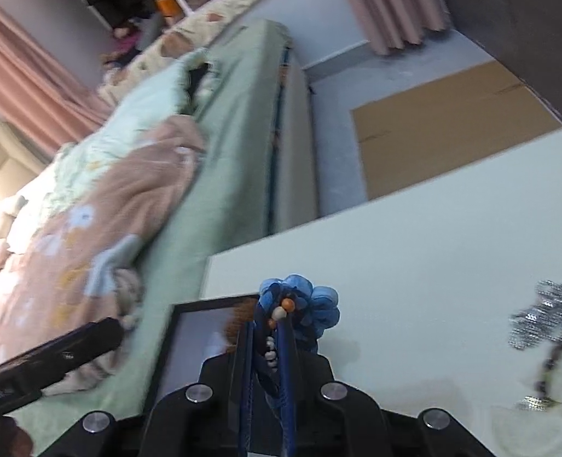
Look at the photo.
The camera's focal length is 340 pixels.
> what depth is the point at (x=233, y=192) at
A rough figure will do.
0.55 m.
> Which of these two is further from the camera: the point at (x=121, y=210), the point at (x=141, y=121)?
The point at (x=141, y=121).
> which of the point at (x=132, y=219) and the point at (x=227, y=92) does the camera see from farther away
The point at (x=227, y=92).
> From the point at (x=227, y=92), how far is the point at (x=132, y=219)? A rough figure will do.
0.49 m.
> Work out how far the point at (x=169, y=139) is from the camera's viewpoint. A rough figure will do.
0.64 m.
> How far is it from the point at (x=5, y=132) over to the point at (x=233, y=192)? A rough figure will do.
2.42 m.
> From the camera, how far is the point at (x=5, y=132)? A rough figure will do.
1.81 m.
